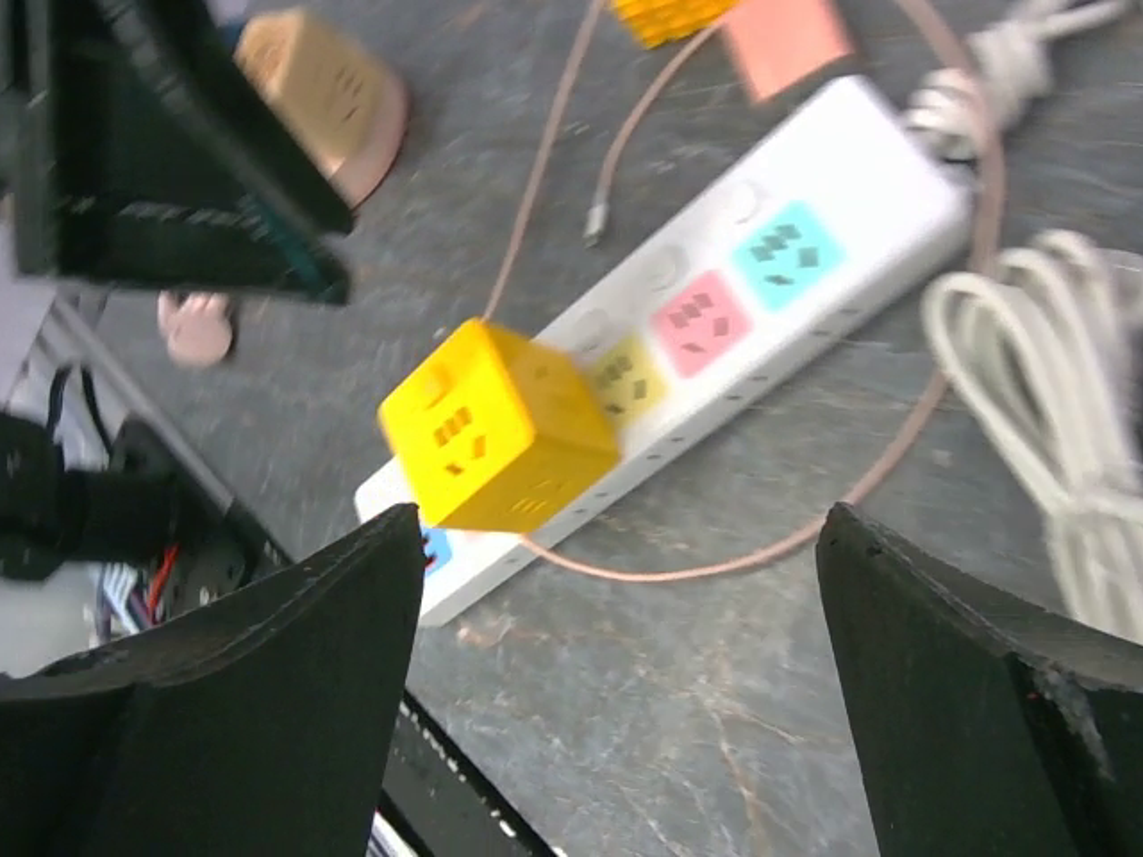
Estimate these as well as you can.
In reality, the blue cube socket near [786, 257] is 3.4 cm wide.
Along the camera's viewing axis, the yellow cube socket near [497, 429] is 27.1 cm out.
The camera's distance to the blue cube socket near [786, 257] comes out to 29.1 cm.
